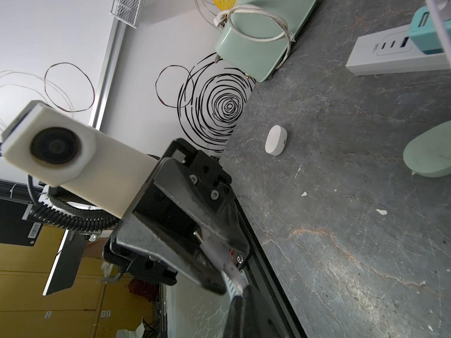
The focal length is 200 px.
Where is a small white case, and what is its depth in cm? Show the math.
Pixel: (276, 139)
Edge pixels: (272, 154), (280, 126)
Size in pixels = sqrt((280 - 272)**2 + (154 - 126)**2) = 29 px
True size ~ 6.1 cm
Distance from the camera = focal length * true size / size in pixels = 200 * 6.1 / 29 = 42.1 cm
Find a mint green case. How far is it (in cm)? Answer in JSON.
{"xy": [443, 150], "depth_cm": 20.3}
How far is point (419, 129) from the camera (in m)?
0.24
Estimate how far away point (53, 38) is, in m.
0.54
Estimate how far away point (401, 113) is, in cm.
26.0
